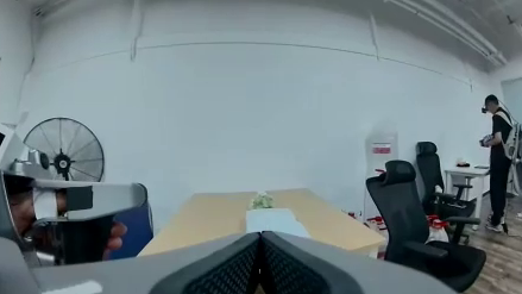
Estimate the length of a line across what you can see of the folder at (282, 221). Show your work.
Physical size ≈ 26.4 cm
Endpoints: (246, 218), (303, 223)
Size in pixels = √((303 − 246)² + (223 − 218)²) = 57 px
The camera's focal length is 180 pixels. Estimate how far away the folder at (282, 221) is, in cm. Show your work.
Distance = focal length × physical size ÷ size in pixels = 180 × 26.4 ÷ 57 = 83.4 cm
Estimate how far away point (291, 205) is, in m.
1.145
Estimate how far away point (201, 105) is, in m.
1.498
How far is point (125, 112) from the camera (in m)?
1.425
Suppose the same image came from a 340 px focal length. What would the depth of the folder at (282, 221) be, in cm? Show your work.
Distance = focal length × physical size ÷ size in pixels = 340 × 26.4 ÷ 57 = 157.5 cm
